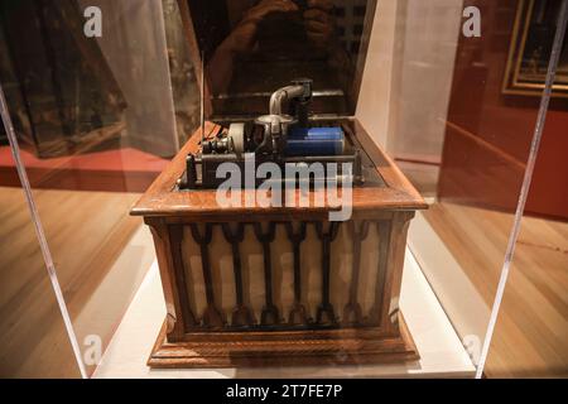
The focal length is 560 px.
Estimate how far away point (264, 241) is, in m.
0.791
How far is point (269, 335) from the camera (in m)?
0.852
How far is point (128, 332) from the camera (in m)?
0.928
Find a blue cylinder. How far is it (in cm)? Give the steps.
Location: (316, 142)
Edges: (287, 143), (343, 139)
Size in pixels = √((343 - 287)² + (143 - 139)²) = 56 px
Actual size ≈ 8.7 cm
Depth = focal length · actual size / size in pixels = 560 · 8.7 / 56 = 87.0 cm
